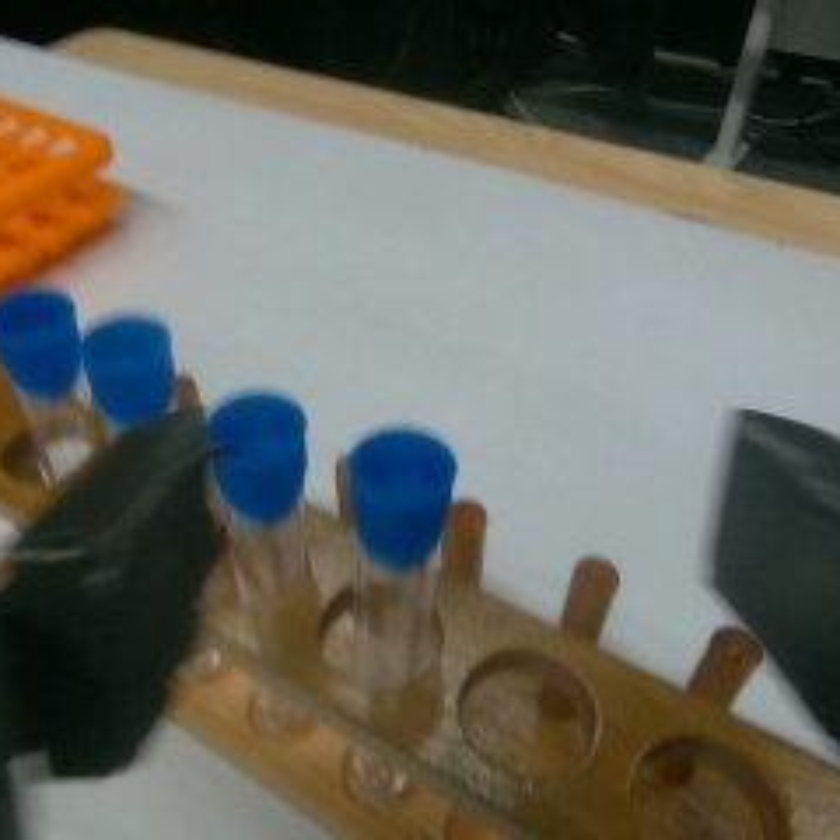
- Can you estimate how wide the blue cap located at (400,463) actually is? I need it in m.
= 0.014
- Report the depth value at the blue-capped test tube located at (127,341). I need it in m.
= 0.140
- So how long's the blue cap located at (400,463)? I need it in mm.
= 21
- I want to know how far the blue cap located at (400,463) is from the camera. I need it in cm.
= 11.6
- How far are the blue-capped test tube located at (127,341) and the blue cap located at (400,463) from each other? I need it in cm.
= 5.9
